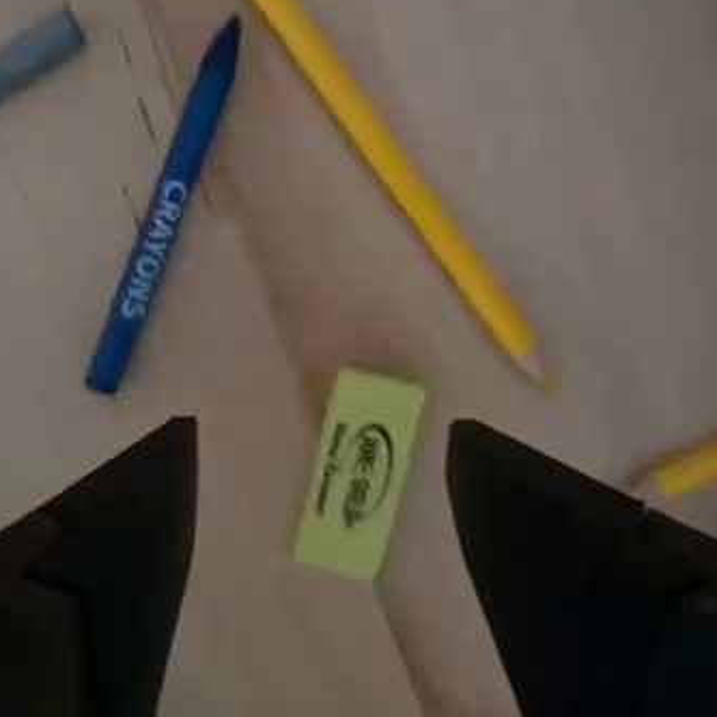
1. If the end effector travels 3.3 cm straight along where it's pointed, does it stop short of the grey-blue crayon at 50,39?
Yes
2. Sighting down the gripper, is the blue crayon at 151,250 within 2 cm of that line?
No
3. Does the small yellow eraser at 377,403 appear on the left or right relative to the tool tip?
right
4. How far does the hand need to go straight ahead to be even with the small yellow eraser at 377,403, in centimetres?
4.8
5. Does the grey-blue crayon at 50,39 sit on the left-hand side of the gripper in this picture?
Yes
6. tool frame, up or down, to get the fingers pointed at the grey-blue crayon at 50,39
up
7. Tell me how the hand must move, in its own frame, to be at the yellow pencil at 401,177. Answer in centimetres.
right 1.8, up 3.6, forward 6.1
